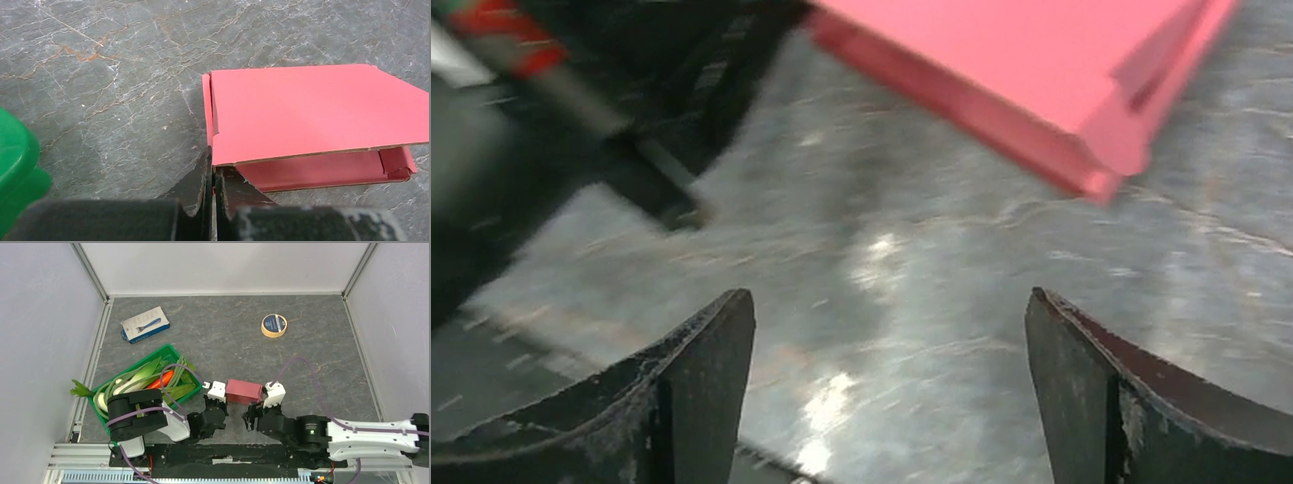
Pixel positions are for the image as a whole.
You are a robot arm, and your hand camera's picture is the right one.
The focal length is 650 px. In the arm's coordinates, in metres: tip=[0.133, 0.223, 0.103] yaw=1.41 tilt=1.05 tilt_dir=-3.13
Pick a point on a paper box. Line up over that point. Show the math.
Paper box: at (1016, 26)
Where the gripper would land: (961, 311)
Error right in the picture ≈ 0.031 m
Error up in the picture ≈ 0.074 m
Picture right, in the arm's axes = (cos(yaw), sin(yaw)) = (cos(1.41), sin(1.41)) = (0.160, 0.987)
Picture up, in the arm's axes = (-sin(yaw), cos(yaw)) = (-0.987, 0.160)
Move = error right × picture right + error up × picture up = 0.031 × (0.160, 0.987) + 0.074 × (-0.987, 0.160) = (-0.068, 0.042) m
Goal = tip + move = (0.133, 0.223) + (-0.068, 0.042) = (0.065, 0.265) m
Length of the move = √((-0.068)² + 0.042²) = 0.080 m
Already lined up (within 0.02 m)? 0.080 ≥ 0.02, so no
